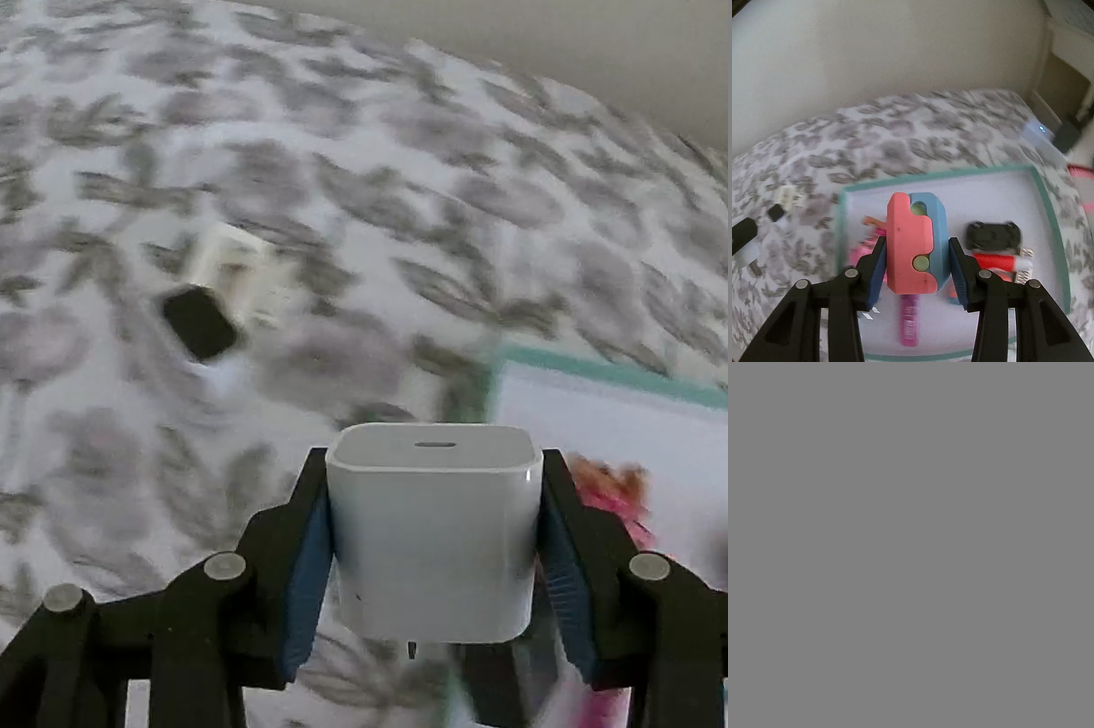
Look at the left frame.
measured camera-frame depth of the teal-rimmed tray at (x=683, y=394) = 26.5 cm
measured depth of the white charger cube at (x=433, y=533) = 9.9 cm
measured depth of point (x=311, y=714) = 20.4 cm
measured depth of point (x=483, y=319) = 29.2 cm
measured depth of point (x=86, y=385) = 25.1 cm
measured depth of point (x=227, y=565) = 8.1 cm
